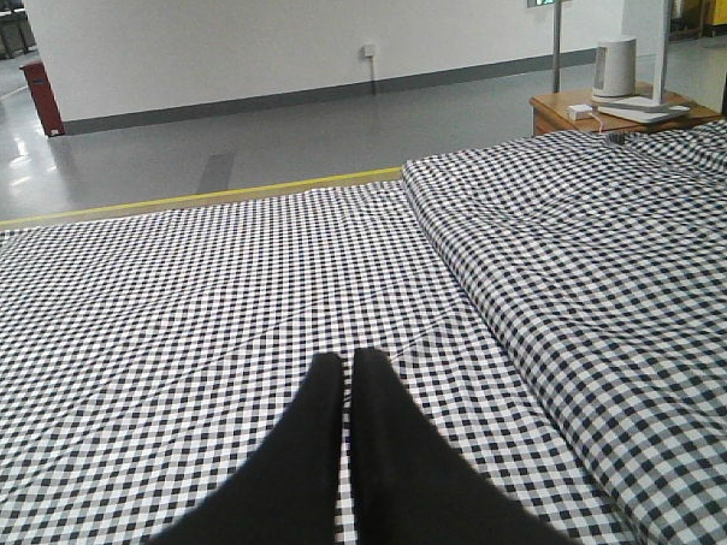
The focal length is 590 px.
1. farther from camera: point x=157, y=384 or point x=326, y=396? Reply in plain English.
Point x=157, y=384, it's more distant.
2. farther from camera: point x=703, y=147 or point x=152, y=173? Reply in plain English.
Point x=152, y=173, it's more distant.
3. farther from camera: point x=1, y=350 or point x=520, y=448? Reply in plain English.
Point x=1, y=350, it's more distant.
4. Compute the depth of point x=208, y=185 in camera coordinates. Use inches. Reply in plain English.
The camera is 127.9 inches from point x=208, y=185.
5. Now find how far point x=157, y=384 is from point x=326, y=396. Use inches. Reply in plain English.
~33.2 inches
